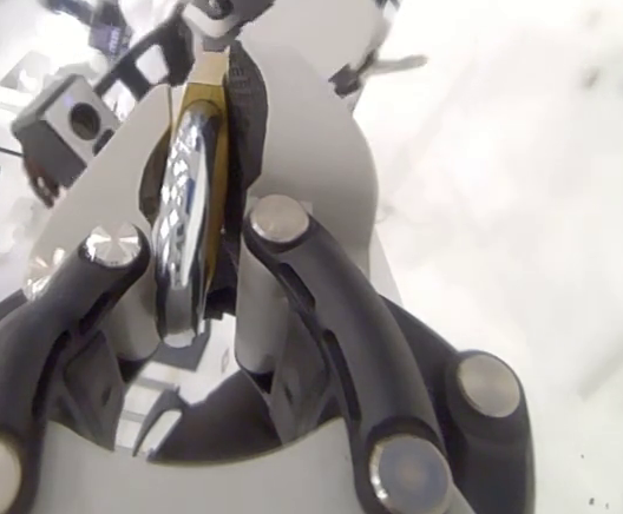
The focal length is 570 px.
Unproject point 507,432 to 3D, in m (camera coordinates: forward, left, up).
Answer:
(0.081, -0.023, -0.021)

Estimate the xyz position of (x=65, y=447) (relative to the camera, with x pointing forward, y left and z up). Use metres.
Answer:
(0.069, 0.029, -0.022)

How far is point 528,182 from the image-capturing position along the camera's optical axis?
34.9 centimetres

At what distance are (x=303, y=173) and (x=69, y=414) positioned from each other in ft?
0.180

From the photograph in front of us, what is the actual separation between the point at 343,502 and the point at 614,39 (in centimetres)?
30.3

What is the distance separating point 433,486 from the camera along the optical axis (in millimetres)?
68

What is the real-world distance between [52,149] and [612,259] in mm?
256

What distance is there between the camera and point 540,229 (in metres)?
0.334

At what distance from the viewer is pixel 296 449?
7.2cm

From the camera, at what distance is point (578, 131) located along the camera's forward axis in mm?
313

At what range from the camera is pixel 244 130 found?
0.110 meters

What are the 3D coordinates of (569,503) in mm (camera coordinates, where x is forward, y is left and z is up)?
(294, -108, -104)

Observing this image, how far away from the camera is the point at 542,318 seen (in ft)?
1.069

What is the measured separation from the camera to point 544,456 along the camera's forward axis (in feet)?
1.021

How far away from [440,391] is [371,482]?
2.1 centimetres

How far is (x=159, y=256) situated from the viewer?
9.6 centimetres
